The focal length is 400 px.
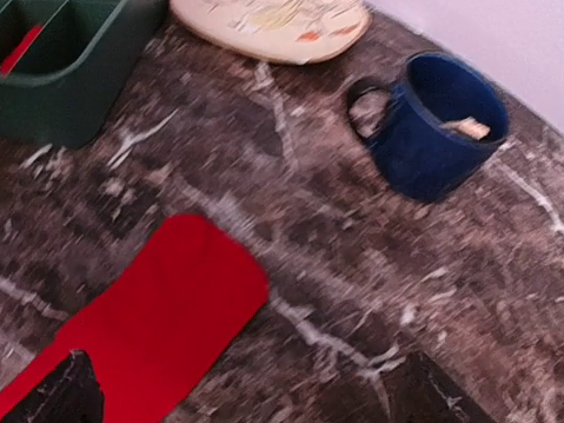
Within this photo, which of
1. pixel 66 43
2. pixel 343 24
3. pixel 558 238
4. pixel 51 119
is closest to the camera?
pixel 51 119

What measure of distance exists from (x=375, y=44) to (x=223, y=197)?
25.4 centimetres

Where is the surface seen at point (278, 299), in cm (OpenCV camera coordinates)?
(-0.2, 5.6, 25.1)

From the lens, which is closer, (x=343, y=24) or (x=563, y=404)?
(x=563, y=404)

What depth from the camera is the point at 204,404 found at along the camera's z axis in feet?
0.69

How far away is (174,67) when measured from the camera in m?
0.33

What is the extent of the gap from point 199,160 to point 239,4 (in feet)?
0.66

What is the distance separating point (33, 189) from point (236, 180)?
150 mm

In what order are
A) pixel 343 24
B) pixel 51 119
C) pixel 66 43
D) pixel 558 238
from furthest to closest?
pixel 343 24 > pixel 558 238 > pixel 66 43 > pixel 51 119

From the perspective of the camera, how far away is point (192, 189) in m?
0.28

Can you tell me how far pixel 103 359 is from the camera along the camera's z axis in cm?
20.3

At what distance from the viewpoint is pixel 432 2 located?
0.43 metres

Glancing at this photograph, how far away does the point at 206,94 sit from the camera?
32.2cm

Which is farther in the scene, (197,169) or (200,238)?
(197,169)

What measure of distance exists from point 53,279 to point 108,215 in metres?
0.06

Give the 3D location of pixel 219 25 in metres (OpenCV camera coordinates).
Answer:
(-0.056, -0.177, 0.354)

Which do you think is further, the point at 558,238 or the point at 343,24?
the point at 343,24

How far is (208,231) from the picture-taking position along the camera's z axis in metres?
0.26

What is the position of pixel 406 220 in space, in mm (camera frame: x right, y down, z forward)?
(95, 7, 299)

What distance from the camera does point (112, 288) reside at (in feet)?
0.75

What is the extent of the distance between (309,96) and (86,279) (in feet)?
0.77

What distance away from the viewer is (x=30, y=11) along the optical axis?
0.897 ft

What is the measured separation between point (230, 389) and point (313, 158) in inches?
7.06
